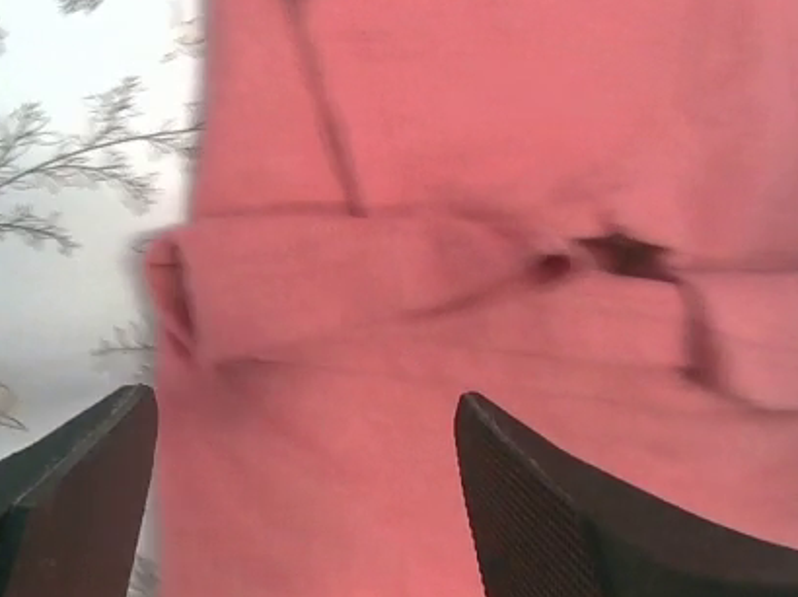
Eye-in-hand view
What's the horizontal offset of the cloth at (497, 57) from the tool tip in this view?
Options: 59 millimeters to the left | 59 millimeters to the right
59 millimeters to the right
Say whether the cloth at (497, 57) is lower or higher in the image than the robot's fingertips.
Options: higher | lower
higher
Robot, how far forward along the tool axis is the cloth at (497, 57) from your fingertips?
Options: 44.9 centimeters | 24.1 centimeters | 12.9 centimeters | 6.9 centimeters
12.9 centimeters
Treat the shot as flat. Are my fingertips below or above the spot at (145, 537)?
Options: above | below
above
